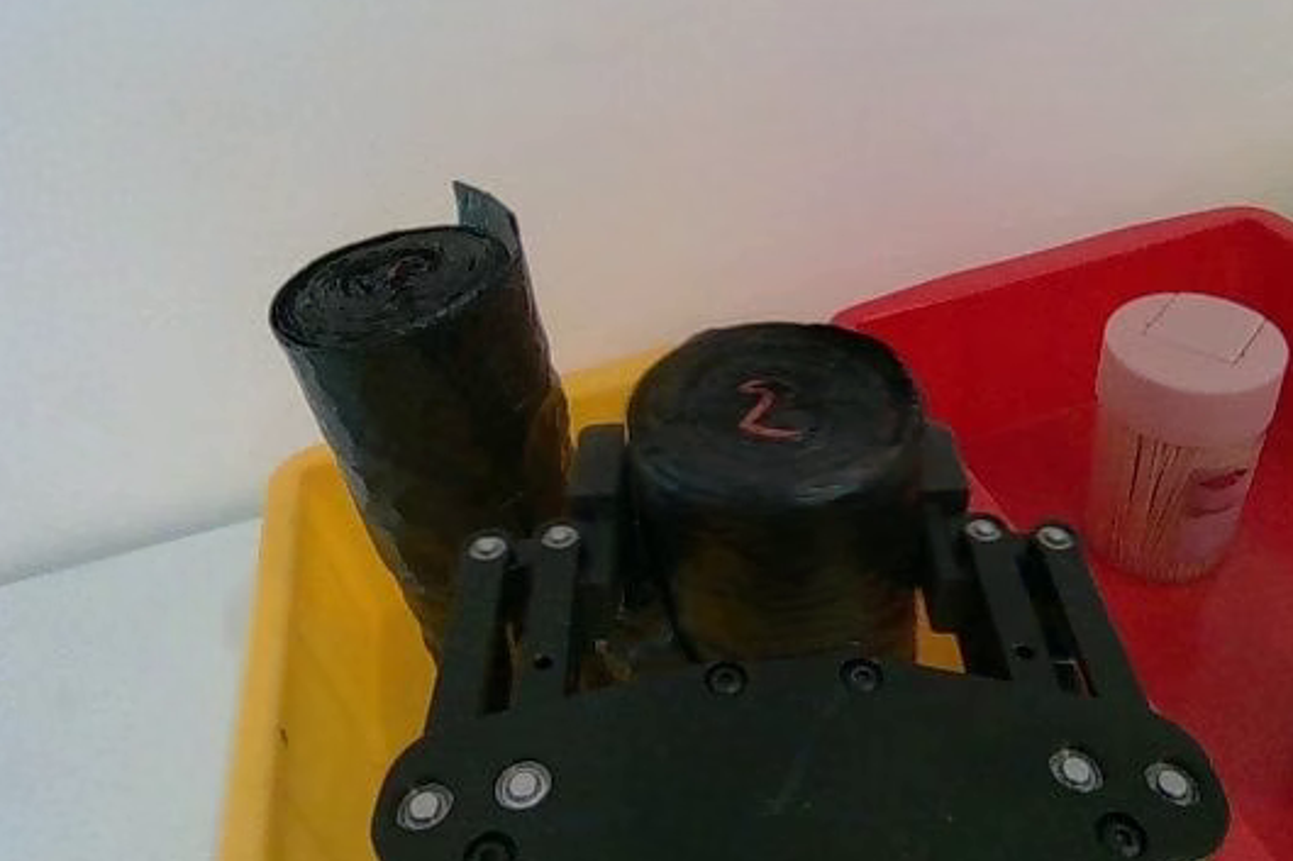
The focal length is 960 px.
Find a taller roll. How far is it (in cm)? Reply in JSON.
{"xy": [774, 435], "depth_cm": 15.1}
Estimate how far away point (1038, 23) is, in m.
0.38
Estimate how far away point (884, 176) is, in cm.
39.4
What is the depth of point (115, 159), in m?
0.32
